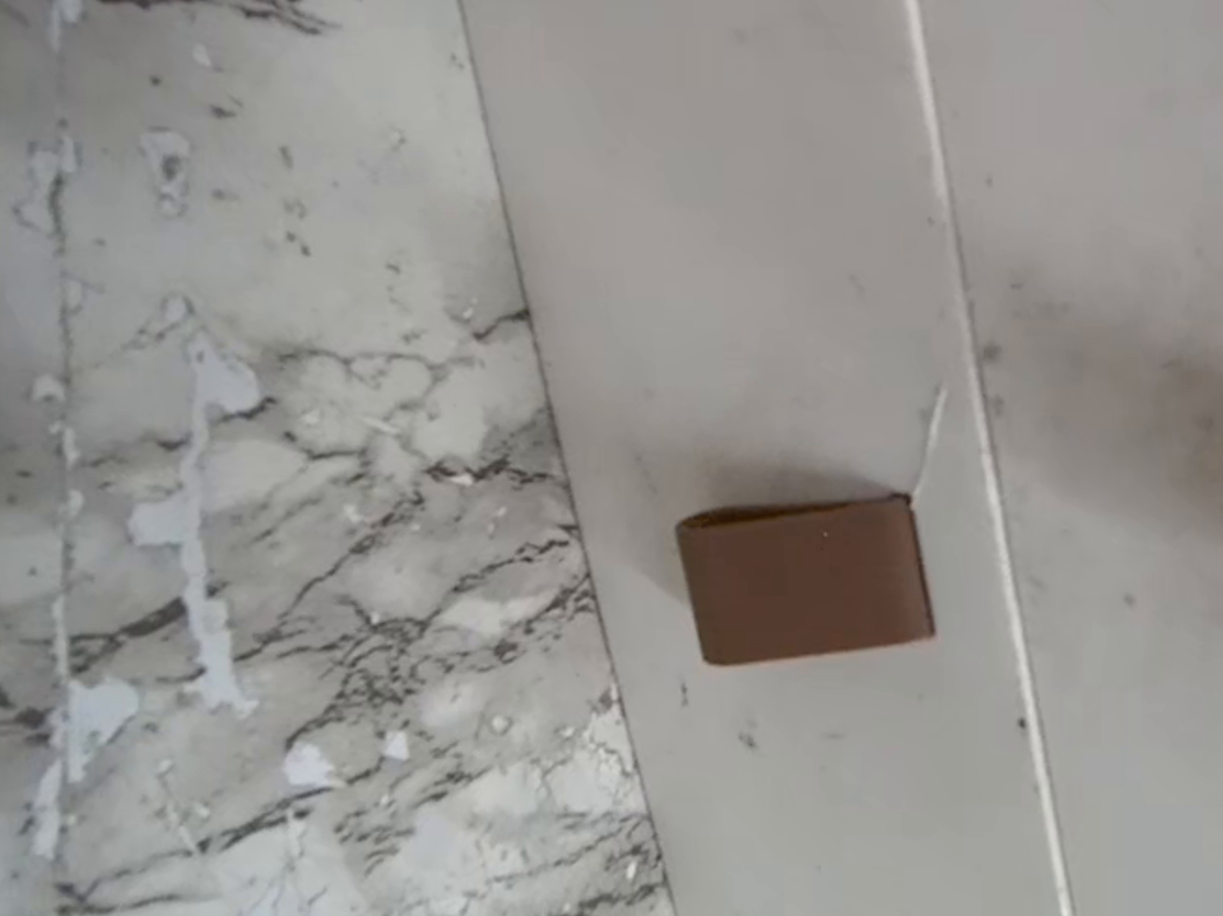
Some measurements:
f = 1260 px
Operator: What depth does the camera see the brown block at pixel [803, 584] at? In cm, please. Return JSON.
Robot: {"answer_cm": 18.5}
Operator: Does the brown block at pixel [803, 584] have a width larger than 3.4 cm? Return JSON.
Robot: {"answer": false}
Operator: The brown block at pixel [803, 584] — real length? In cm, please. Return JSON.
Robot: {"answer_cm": 3.6}
